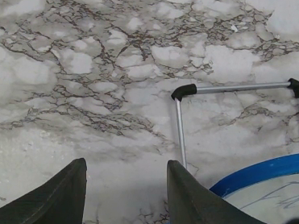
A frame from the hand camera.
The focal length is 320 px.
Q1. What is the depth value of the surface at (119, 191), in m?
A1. Roughly 0.289 m.

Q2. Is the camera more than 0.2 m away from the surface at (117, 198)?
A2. Yes.

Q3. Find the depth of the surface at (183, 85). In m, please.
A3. Roughly 0.323 m.

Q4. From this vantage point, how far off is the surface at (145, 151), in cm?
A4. Roughly 30.2 cm.

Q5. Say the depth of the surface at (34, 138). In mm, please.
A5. Roughly 277 mm.

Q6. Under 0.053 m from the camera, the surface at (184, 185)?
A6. No.

